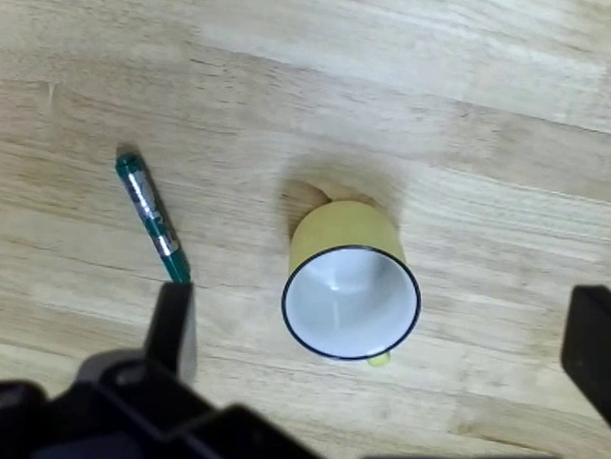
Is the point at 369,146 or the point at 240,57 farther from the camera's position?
the point at 369,146

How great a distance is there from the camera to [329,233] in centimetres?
48.3

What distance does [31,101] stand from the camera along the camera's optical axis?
501mm

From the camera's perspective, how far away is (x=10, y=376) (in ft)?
2.056

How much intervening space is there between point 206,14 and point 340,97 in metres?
0.111

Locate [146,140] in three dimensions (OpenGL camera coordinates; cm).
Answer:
(-12.1, 6.7, -51.6)

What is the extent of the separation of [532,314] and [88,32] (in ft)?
1.362

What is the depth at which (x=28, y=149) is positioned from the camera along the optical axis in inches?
20.42

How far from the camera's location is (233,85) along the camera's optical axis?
496 mm

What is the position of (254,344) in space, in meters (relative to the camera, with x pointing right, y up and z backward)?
(-0.046, -0.101, -0.607)

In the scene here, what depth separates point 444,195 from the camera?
0.539 meters

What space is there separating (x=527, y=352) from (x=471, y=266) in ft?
0.336

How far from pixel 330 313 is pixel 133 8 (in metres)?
0.266

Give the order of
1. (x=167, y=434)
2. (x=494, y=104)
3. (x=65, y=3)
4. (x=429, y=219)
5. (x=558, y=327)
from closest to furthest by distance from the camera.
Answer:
(x=167, y=434) → (x=65, y=3) → (x=494, y=104) → (x=429, y=219) → (x=558, y=327)

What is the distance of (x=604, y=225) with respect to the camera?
1.807 feet

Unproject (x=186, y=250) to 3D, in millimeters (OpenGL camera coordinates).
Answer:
(-98, -17, -562)

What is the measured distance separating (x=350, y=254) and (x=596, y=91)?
8.32 inches

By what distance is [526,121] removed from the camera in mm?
511

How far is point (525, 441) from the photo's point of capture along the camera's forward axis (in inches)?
25.82

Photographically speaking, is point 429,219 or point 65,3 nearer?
point 65,3

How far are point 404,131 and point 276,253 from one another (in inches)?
5.57

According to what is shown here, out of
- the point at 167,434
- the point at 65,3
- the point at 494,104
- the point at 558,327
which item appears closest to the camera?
the point at 167,434

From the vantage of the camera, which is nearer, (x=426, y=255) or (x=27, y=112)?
(x=27, y=112)
